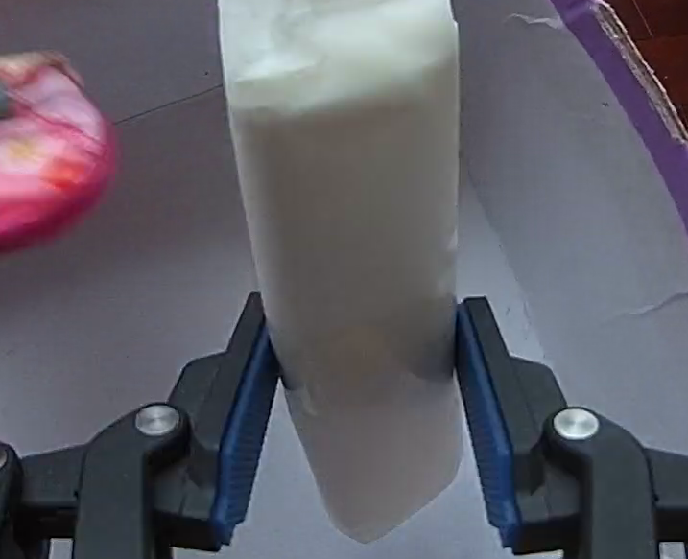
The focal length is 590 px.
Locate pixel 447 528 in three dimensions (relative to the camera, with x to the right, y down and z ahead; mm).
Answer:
(35, 90, 194)

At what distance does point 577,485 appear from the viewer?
72 mm

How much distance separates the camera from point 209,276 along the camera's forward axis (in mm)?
217

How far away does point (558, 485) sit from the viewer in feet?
0.239

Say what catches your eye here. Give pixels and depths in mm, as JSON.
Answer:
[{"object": "pink flowered fabric pouch", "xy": [6, 154], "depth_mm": 114}, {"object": "tall white plastic-wrapped packet", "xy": [351, 173], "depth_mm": 80}]

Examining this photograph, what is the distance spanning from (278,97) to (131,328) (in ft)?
0.556

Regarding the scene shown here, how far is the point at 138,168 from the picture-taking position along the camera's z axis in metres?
0.230

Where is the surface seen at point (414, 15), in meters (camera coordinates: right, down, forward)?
(0.009, -0.036, 0.074)

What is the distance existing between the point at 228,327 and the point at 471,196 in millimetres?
99

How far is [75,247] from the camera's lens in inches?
8.97

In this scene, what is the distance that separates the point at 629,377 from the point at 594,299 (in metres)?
0.028

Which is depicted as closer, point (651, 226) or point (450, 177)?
point (450, 177)

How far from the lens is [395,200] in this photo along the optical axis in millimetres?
85

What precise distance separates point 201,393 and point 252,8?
0.059m

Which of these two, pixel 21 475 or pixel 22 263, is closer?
pixel 21 475

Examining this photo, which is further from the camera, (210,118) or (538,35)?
(210,118)

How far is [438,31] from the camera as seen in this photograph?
0.075 meters

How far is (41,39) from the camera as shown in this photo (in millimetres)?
167
